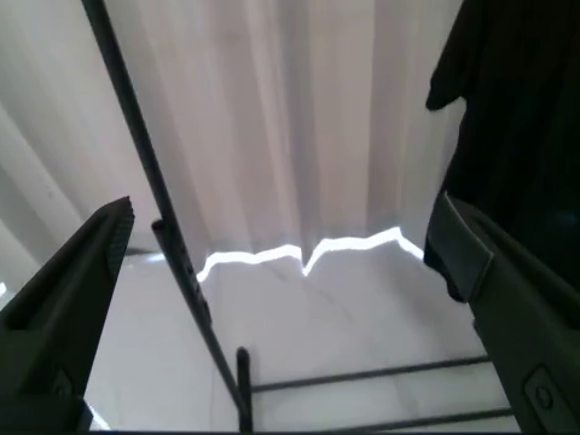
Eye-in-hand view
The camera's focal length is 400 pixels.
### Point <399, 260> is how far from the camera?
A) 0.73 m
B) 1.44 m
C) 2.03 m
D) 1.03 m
B

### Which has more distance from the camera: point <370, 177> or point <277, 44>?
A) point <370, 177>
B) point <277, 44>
A

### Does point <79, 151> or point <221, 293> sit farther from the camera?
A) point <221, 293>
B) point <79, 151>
A

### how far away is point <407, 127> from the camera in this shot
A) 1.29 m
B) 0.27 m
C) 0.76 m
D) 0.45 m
A

